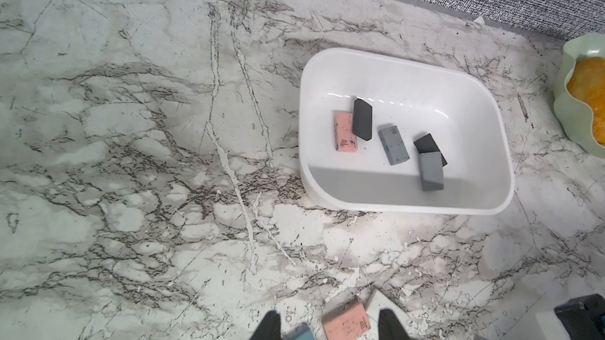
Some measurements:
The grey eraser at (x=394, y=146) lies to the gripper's right.
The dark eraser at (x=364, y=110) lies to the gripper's right.
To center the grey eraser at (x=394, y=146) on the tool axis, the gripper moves 83mm right and 41mm down.
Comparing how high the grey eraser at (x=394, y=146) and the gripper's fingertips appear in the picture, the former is higher.
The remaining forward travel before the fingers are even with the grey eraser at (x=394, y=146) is 244mm.
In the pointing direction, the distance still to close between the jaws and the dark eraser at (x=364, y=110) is 260mm.
